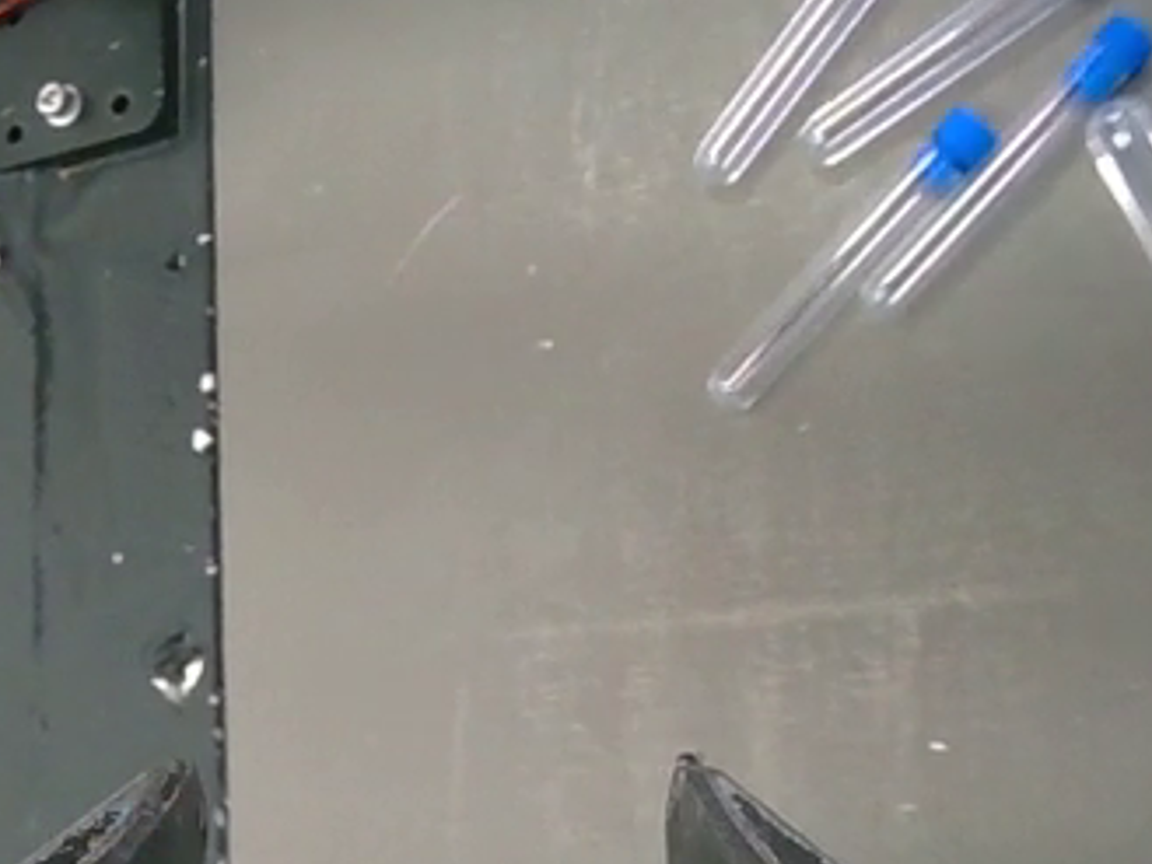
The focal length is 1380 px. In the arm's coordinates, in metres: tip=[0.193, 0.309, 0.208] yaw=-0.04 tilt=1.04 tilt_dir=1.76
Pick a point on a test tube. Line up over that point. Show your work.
Test tube: at (1150, 183)
Going straight down, the gripper lands at: (735, 797)
Gap right in the picture ≈ 0.099 m
Gap up in the picture ≈ 0.138 m
Picture right, in the arm's axes = (cos(yaw), sin(yaw)) = (cos(-0.04), sin(-0.04)) = (0.999, -0.040)
Picture up, in the arm's axes = (-sin(yaw), cos(yaw)) = (0.040, 0.999)
Move = gap right × picture right + gap up × picture up = 0.099 × (0.999, -0.040) + 0.138 × (0.040, 0.999) = (0.104, 0.134) m
Target = tip + move = (0.193, 0.309) + (0.104, 0.134) = (0.297, 0.443) m
Length of the move = √(0.104² + 0.134²) = 0.170 m
Already lined up (within 0.02 m)? 0.170 ≥ 0.02, so no
